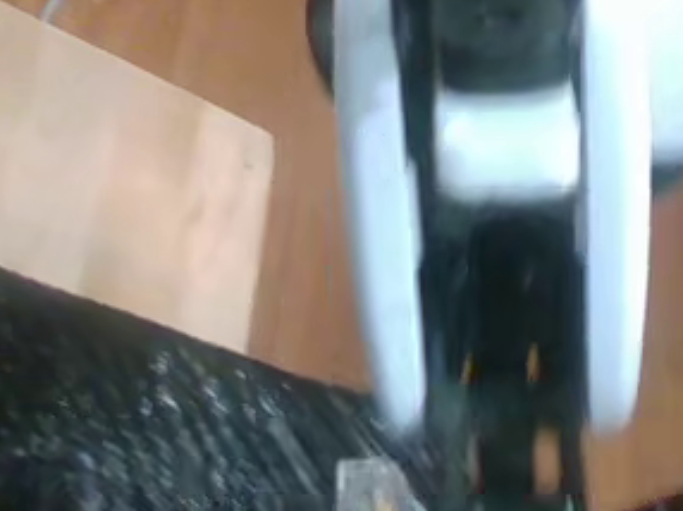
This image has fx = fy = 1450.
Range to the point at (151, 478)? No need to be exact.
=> About 55 cm
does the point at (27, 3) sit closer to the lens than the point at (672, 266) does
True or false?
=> True
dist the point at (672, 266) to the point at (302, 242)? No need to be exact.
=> About 54 cm
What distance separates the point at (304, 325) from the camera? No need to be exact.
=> About 166 cm
